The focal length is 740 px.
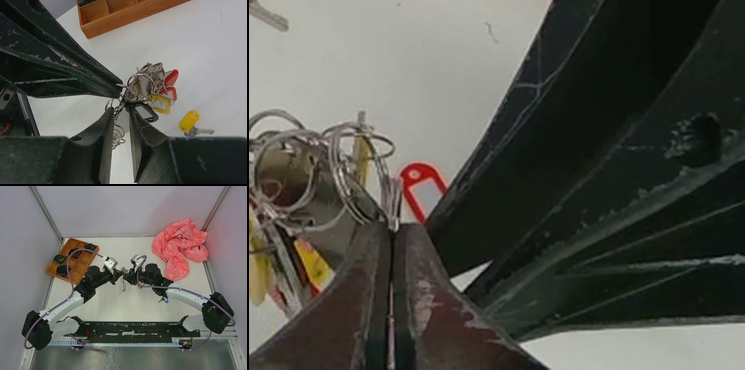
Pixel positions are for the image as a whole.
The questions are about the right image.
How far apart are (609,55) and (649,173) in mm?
29

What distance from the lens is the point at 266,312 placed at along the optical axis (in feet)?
1.123

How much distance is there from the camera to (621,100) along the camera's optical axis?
6.15 inches

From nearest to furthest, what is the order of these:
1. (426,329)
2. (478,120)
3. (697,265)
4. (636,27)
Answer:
(426,329)
(636,27)
(697,265)
(478,120)

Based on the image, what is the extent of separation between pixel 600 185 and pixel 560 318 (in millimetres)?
44

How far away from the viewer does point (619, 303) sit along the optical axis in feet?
0.558

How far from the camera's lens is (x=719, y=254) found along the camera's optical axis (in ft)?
0.506

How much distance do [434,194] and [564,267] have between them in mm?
237

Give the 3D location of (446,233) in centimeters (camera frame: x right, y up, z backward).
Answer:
(-1.2, -1.1, -17.0)

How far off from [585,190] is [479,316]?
48 millimetres

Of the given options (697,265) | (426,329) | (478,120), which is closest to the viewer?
(426,329)

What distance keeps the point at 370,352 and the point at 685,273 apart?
101 millimetres

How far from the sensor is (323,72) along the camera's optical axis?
16.07 inches

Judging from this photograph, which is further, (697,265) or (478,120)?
(478,120)

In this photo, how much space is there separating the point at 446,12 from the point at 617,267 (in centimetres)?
31.9

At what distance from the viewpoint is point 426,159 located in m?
0.398

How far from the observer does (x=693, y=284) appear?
169 mm

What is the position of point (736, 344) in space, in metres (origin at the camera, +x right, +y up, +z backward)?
(0.118, -0.079, -0.388)

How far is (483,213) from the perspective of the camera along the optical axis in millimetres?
169

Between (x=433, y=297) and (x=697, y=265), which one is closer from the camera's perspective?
(x=433, y=297)

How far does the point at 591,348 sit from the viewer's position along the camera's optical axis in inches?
14.59

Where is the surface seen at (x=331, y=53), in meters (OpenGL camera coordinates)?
(-0.096, 0.076, -0.414)

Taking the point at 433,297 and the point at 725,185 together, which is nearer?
the point at 433,297
